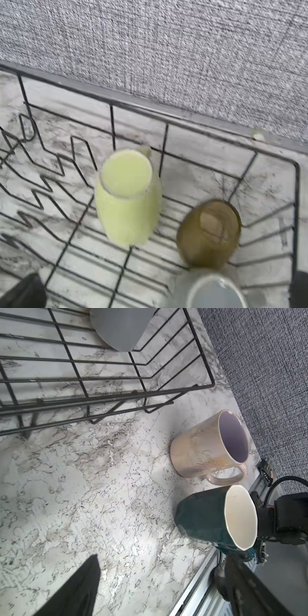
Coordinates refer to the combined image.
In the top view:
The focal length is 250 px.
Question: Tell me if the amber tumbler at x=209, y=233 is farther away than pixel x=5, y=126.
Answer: No.

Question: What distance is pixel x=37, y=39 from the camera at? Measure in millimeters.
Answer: 503 millimeters.

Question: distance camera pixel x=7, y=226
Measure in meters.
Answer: 0.358 meters.

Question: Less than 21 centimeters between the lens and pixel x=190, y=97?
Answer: No.

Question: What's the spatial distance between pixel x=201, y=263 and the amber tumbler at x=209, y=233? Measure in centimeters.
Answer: 4.6 centimeters.

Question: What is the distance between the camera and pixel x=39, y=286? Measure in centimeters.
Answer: 9.7 centimeters.

